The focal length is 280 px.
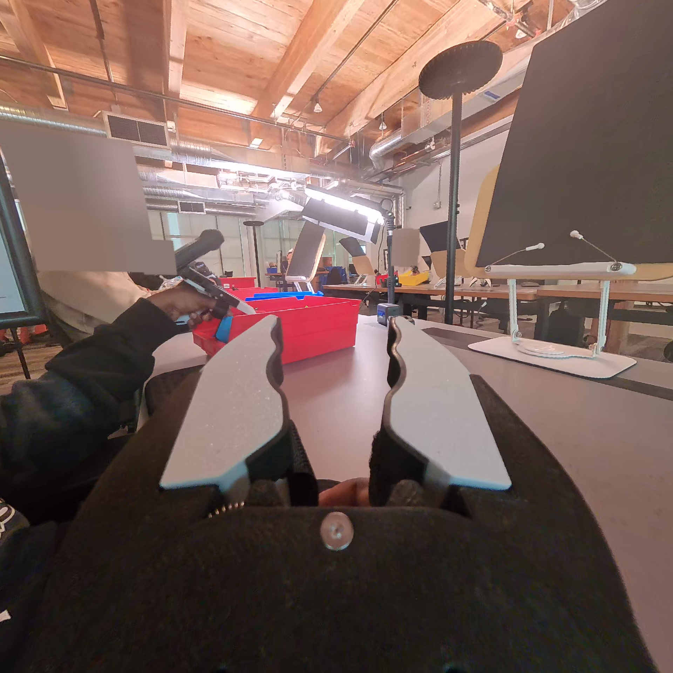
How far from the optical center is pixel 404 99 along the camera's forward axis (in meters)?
4.03

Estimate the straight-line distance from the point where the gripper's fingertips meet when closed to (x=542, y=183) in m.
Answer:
0.58

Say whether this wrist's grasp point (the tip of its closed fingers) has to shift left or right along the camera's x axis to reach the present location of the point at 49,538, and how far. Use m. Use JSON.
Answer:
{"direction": "left", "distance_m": 0.228}

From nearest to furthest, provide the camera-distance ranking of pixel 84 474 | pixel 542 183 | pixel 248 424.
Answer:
pixel 248 424 < pixel 84 474 < pixel 542 183

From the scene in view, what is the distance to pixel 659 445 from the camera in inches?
10.37

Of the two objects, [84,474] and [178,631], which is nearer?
[178,631]

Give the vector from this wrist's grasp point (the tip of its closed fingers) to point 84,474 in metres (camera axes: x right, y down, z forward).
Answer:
(-0.303, 0.174, 0.195)

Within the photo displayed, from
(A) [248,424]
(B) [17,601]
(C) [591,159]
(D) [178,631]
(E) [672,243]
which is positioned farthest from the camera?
(C) [591,159]

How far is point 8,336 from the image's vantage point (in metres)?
3.23

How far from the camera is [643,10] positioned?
42.1cm

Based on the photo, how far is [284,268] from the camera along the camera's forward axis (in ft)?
13.97

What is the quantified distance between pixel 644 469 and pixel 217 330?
55.7 centimetres

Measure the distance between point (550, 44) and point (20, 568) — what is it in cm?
99.4

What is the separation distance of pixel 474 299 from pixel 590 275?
5.694ft

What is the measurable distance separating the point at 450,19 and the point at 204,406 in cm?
444.3

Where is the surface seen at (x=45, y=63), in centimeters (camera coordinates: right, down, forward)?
(-309.3, -289.2, 299.6)

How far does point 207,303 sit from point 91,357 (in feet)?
0.59

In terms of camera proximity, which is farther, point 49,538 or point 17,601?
point 49,538

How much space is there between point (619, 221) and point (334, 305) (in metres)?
0.45

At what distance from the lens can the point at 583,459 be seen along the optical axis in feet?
0.81

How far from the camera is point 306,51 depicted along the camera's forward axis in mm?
2968

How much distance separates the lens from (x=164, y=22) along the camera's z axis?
2724 millimetres

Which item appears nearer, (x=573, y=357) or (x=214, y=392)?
(x=214, y=392)

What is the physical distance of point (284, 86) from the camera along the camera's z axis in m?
3.49

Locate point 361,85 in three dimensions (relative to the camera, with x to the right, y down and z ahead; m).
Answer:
(0.350, -3.554, 4.001)

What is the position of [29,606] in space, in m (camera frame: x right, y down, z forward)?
(-0.182, 0.160, 0.167)

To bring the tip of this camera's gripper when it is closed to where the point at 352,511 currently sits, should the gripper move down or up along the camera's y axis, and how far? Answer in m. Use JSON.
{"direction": "down", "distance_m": 0.041}
